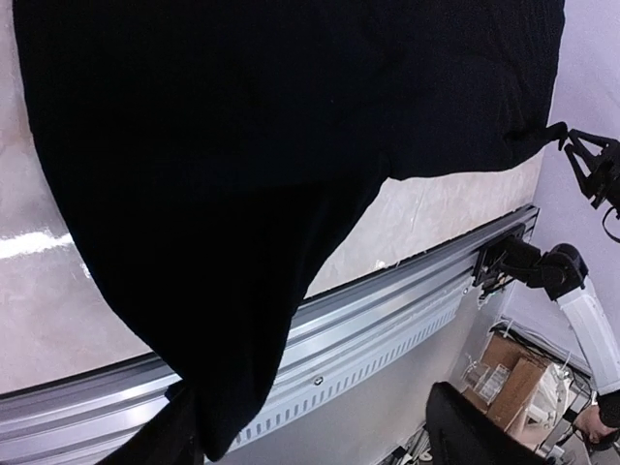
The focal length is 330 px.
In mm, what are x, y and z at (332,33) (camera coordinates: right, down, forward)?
(14, -113, 173)

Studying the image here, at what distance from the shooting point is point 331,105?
192 mm

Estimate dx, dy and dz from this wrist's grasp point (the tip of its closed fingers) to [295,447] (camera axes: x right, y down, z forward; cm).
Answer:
(-1.5, 19.6, 24.1)

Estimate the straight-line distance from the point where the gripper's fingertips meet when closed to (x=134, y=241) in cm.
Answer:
10.7

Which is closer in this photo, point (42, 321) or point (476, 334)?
point (42, 321)

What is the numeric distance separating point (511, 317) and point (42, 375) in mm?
844

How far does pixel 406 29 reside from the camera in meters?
0.201

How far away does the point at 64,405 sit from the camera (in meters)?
0.153

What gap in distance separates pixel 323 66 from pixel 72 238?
16.1 cm

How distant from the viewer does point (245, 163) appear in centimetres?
17.4

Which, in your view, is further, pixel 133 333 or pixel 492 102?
pixel 492 102

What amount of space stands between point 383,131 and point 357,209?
2.23 inches

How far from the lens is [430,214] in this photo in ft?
1.046

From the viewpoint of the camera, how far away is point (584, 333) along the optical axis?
0.372 m

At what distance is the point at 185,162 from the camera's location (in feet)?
0.499

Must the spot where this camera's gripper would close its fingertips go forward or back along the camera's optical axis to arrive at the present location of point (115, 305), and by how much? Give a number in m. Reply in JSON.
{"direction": "forward", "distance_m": 0.056}

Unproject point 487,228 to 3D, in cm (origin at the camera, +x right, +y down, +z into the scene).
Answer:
(25.8, -0.2, 44.2)

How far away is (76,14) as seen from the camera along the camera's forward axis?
98 millimetres

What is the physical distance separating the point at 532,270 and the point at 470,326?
0.179 meters

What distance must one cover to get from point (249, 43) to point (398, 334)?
0.336 meters

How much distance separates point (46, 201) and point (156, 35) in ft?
0.293

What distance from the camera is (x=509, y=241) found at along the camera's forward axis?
474 mm

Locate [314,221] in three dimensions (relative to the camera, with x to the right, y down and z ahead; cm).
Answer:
(0.4, -0.5, 20.4)

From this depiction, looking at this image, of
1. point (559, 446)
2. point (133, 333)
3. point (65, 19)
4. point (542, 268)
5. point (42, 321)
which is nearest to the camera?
point (65, 19)

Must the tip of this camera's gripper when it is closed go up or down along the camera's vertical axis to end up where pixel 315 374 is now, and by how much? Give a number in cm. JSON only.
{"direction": "down", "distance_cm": 8.1}

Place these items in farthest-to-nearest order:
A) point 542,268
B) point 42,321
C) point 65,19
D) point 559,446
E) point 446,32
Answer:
point 559,446, point 542,268, point 446,32, point 42,321, point 65,19

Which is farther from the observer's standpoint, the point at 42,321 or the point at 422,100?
the point at 422,100
